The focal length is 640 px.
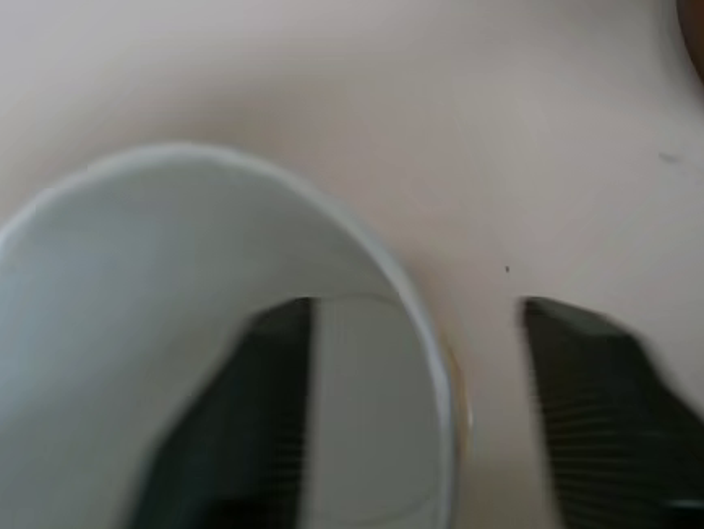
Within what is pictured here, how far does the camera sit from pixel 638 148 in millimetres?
151

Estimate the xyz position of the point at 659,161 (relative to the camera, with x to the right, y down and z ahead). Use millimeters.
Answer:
(72, -24, 149)

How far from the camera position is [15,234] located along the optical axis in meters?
0.106

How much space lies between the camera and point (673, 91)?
151 mm

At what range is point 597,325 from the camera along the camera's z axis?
0.087 meters

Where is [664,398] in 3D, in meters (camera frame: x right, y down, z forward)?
(0.036, 0.015, 0.073)

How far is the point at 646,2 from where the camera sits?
0.155 m

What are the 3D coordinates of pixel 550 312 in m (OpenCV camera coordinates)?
(0.031, 0.008, 0.099)

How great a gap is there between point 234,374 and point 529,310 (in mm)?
58

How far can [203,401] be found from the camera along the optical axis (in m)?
0.072

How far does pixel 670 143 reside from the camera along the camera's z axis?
0.149 meters

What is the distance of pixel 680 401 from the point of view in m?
0.074

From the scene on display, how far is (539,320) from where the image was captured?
0.102m
